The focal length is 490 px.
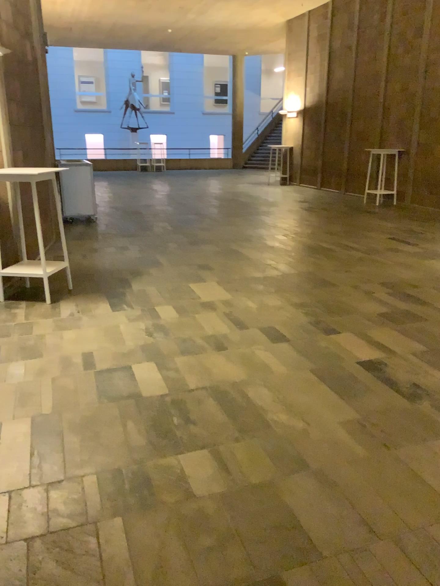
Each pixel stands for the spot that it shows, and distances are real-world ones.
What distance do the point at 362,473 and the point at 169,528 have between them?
0.91m

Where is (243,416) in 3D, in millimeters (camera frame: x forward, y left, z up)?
(2682, -132, -718)

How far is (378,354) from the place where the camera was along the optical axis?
3447 millimetres

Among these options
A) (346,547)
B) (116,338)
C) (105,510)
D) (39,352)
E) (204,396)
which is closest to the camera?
(346,547)

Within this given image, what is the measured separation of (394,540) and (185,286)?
3.29m

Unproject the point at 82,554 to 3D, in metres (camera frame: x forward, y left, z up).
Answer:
(1.80, 0.51, -0.99)

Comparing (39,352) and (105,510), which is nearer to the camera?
(105,510)

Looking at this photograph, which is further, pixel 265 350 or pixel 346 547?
pixel 265 350

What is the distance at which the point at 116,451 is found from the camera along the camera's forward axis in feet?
7.81

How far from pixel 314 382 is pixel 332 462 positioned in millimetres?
786

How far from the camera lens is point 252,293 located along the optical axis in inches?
184

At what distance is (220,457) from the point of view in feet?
7.68

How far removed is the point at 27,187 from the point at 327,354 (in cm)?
317

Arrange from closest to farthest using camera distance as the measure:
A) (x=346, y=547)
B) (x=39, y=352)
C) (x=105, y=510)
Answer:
(x=346, y=547) → (x=105, y=510) → (x=39, y=352)

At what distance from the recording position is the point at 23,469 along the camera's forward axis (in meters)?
2.24

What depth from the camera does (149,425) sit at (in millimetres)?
2590

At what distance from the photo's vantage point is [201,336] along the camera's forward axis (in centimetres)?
373

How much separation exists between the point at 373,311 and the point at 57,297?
2.89m

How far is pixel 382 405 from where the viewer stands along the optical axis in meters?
2.80

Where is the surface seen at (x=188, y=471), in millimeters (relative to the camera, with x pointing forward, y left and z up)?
(2240, 143, -853)

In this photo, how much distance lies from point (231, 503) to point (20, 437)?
1154 mm

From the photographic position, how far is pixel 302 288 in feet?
15.8
